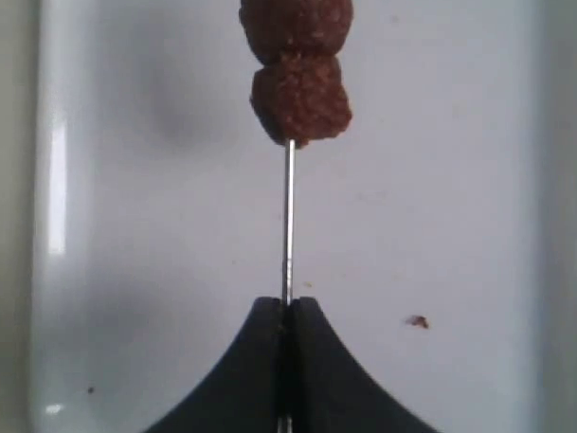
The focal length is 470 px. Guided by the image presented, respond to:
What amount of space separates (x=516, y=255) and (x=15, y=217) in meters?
0.192

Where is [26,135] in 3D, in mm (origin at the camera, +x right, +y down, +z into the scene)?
(-111, -35, 197)

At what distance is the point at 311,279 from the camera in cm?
16.2

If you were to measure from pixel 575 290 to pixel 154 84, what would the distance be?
159 mm

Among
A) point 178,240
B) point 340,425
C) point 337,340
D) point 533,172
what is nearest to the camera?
point 340,425

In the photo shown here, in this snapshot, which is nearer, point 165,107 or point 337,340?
point 337,340

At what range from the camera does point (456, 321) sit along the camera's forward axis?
0.150m

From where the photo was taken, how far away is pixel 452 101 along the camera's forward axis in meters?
0.150

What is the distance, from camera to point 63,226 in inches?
7.33

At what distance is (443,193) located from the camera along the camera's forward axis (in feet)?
0.496

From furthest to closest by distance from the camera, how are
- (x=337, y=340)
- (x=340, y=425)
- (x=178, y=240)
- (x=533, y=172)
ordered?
(x=178, y=240)
(x=533, y=172)
(x=337, y=340)
(x=340, y=425)

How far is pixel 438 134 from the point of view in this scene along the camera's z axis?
15.2 centimetres

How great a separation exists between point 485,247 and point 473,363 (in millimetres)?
36

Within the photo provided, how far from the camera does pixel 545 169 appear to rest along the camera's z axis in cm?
14.3

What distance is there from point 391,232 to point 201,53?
9.7 cm

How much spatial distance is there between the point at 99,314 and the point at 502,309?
14.5 centimetres

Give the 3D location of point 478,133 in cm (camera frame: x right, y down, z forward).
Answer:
(6.0, -2.6, 14.8)

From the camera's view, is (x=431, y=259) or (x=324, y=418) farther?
(x=431, y=259)

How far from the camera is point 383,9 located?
15.6 cm

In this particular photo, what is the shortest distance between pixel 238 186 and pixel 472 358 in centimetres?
9.6

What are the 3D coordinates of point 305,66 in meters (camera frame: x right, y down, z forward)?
(0.004, -0.033, 0.104)

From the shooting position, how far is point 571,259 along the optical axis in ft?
0.461

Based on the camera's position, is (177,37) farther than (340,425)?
Yes
